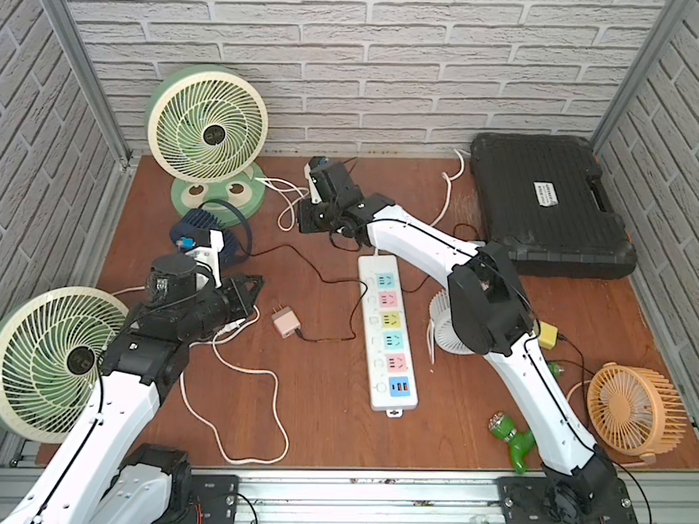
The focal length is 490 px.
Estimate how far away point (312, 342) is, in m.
0.915
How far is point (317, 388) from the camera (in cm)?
86.9
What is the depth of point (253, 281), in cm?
78.9
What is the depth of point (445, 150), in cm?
125.3
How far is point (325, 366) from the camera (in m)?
0.894
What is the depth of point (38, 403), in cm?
72.2
